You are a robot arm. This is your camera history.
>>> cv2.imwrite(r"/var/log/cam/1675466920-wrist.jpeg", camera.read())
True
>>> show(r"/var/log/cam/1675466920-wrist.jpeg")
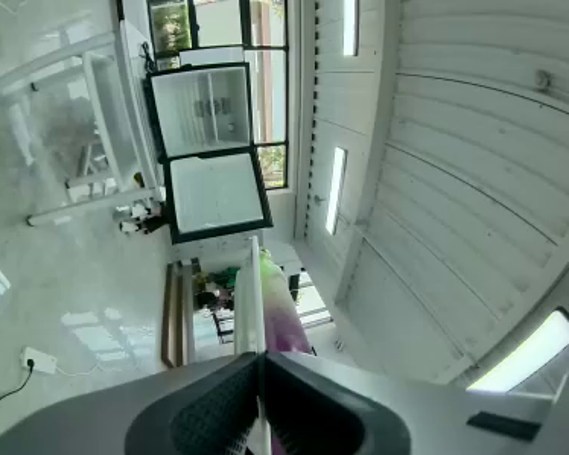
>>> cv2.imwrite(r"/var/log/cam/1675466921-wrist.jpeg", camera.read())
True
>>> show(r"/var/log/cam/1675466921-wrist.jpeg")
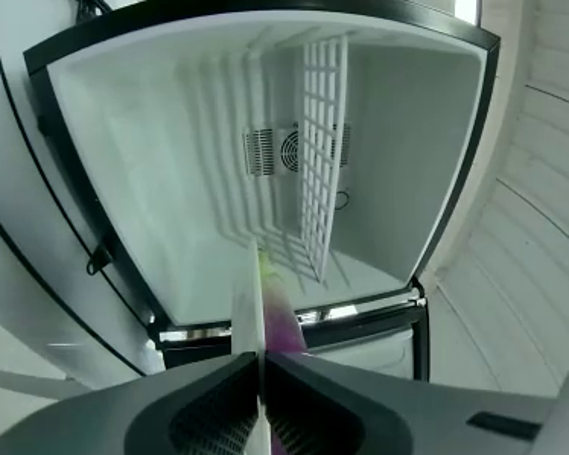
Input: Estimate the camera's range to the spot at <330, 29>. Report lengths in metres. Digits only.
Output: 0.18
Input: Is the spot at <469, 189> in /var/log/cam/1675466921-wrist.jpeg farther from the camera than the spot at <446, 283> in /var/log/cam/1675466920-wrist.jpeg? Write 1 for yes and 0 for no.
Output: 0
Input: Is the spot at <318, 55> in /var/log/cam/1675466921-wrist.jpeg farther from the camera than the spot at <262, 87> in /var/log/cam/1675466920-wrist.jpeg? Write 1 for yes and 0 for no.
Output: 0
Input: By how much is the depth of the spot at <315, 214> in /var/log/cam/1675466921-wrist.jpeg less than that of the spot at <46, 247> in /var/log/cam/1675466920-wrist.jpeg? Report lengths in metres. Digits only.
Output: 0.57
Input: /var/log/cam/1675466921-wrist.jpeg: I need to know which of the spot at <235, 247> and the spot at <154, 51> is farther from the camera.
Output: spot at <235, 247>
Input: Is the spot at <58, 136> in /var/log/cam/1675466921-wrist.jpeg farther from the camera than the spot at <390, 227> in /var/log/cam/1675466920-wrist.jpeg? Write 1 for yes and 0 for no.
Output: 0
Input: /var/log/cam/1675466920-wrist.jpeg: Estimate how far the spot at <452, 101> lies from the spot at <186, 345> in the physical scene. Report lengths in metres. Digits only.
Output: 4.58
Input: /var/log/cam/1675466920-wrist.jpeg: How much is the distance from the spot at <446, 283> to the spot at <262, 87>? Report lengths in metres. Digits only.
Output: 3.99
